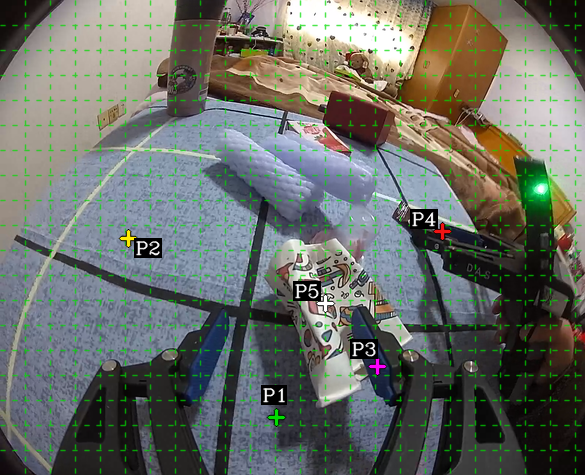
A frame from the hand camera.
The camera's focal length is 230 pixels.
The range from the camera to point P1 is 9.1 cm.
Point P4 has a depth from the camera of 22.1 cm.
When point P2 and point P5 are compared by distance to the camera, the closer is point P5.
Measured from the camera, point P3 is 7.6 cm away.
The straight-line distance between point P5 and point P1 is 6.5 cm.
